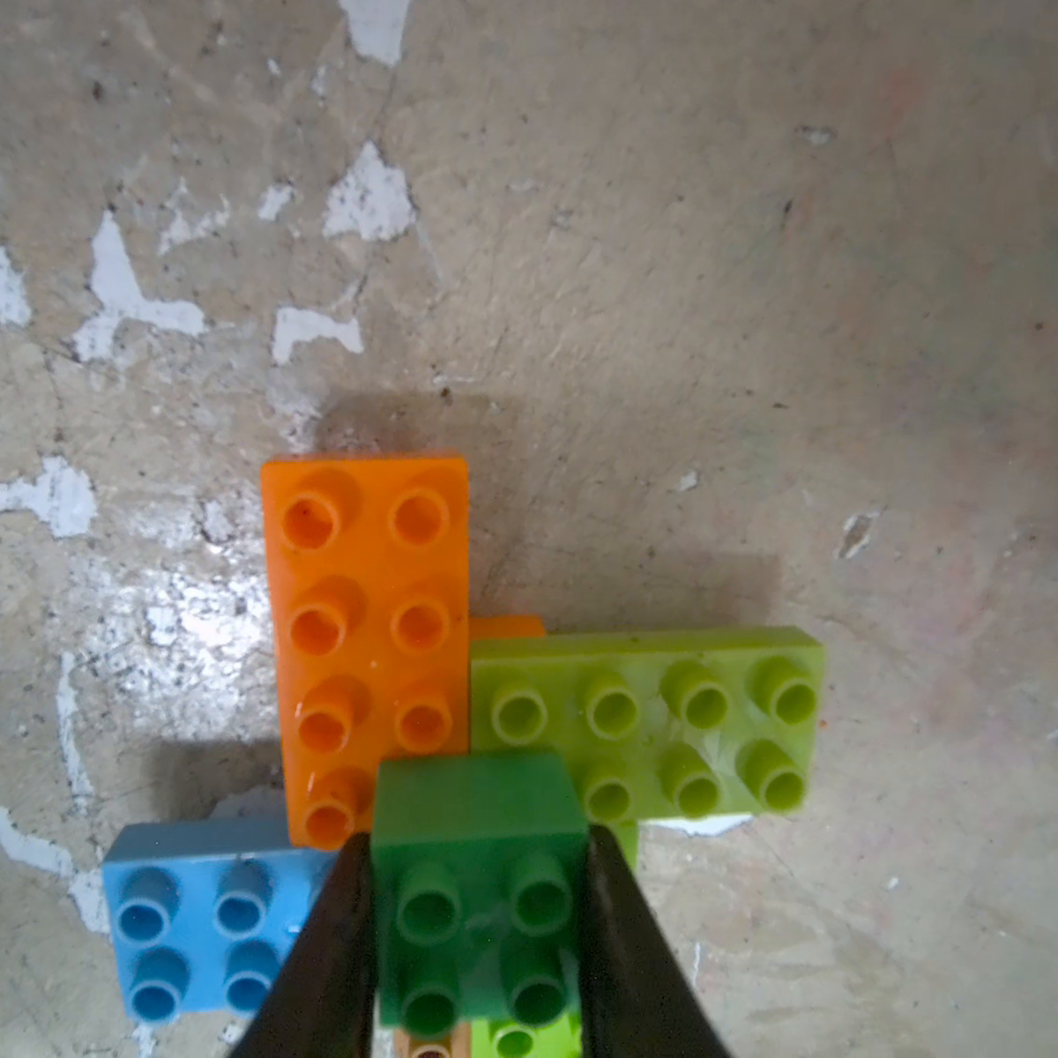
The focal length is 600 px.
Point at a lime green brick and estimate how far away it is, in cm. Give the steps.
Position in the image: (650, 725)
Endpoints: (470, 732), (817, 721)
Size in the image = √((817 − 470)² + (732 − 721)²) = 347 px
Physical size ≈ 6.1 cm
Depth = focal length × physical size ÷ size in the image = 600 × 6.1 ÷ 347 = 10.5 cm
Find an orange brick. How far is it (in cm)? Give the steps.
Position in the image: (367, 633)
Endpoints: (276, 655), (469, 645)
Size in the image = √((469 − 276)² + (655 − 645)²) = 193 px
Physical size ≈ 3.1 cm
Depth = focal length × physical size ÷ size in the image = 600 × 3.1 ÷ 193 = 9.6 cm
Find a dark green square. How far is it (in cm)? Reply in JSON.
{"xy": [480, 916], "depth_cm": 8.7}
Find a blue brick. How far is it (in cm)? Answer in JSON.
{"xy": [194, 935], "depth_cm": 10.7}
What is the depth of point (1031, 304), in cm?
11.4
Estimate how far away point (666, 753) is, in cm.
10.6
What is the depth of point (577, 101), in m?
0.100
